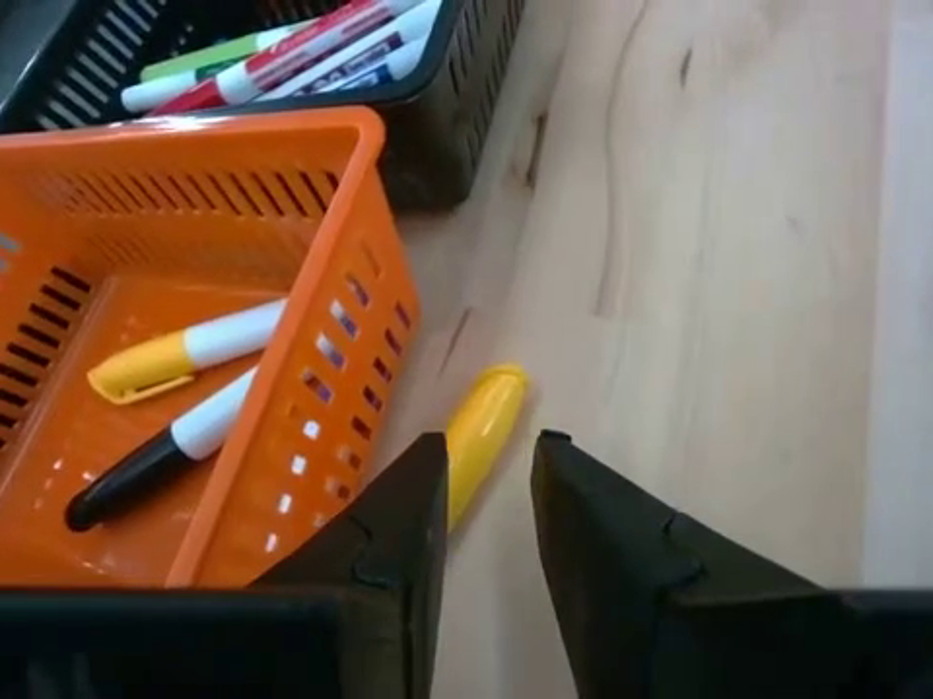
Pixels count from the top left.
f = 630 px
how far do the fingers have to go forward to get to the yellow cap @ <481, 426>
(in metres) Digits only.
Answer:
0.024
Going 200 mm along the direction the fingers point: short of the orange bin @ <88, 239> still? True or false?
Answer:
False
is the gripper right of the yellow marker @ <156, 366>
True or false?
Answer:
True
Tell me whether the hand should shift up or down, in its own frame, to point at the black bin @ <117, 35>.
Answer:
up
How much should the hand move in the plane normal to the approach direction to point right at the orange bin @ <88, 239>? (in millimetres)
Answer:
123 to the left and 22 up
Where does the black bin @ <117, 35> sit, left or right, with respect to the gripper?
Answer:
left
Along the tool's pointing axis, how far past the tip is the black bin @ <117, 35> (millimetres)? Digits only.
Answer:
148
